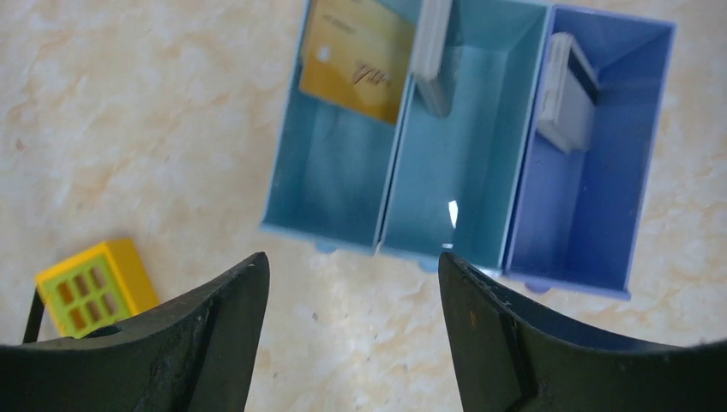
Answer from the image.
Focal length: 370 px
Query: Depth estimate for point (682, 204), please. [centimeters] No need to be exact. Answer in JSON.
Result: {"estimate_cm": 29}
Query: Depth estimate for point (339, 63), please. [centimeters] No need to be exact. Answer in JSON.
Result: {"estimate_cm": 24}
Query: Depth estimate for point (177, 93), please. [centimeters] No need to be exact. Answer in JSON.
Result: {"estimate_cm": 31}
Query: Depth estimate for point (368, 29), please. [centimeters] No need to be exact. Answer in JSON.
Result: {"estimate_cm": 24}
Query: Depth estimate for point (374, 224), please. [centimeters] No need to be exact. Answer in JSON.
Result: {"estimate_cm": 30}
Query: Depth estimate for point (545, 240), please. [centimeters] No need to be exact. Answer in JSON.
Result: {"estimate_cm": 28}
